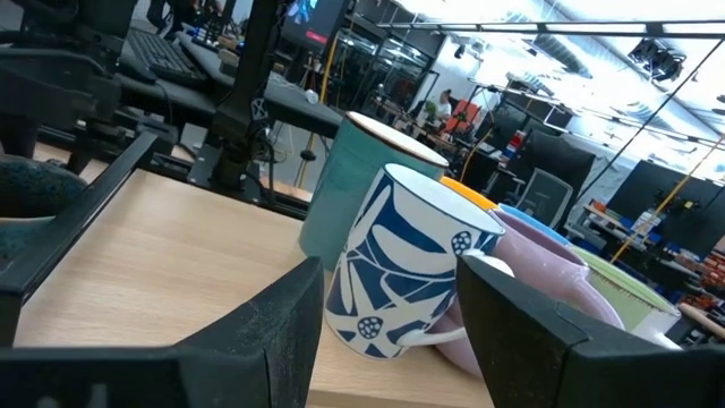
By what amount is the point at (644, 217) deeper than the point at (382, 188)?

216.9 cm

Tell which is farther away: the point at (563, 322) or the point at (79, 144).

The point at (79, 144)

distance from camera to the point at (216, 155)?

73.2 cm

How much distance lies between the point at (463, 130) and the point at (79, 144), point to point?

463.2 cm

